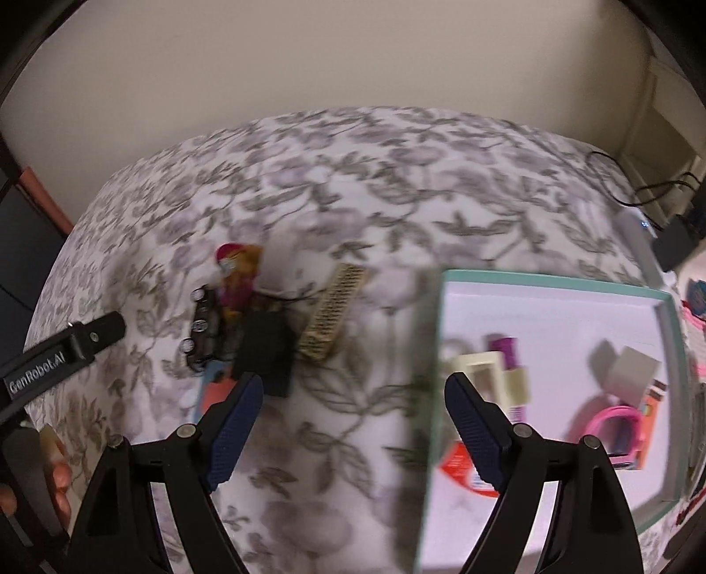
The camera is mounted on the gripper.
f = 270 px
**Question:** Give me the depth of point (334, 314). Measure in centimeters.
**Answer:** About 19 cm.

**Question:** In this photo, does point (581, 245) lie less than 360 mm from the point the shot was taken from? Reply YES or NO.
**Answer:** YES

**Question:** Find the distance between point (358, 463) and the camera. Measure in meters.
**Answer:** 0.16 m, roughly.

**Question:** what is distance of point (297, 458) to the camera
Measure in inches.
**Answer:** It's about 6 in away.

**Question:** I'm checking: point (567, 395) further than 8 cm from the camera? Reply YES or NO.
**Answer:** YES

